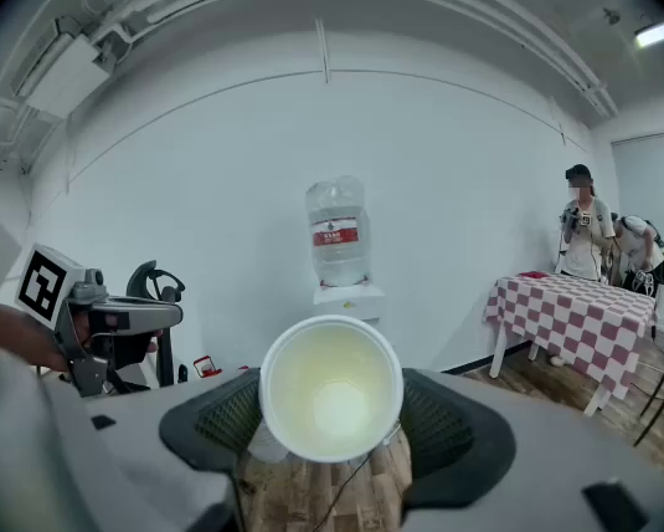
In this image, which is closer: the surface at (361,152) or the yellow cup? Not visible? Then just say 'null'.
The yellow cup.
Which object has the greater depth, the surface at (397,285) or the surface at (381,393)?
The surface at (397,285).
